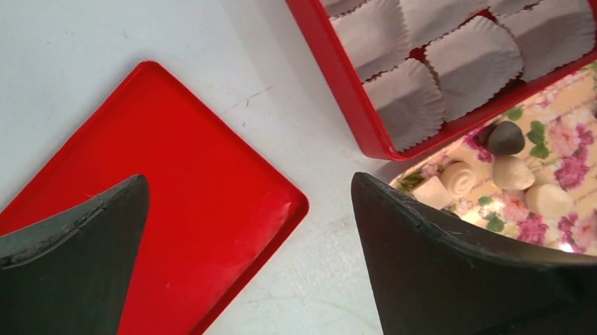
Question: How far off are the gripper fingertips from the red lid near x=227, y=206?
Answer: 18.2 centimetres

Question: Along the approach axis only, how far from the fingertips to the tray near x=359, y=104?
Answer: 11.9 centimetres

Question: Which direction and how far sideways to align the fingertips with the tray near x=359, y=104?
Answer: right: 8.8 centimetres

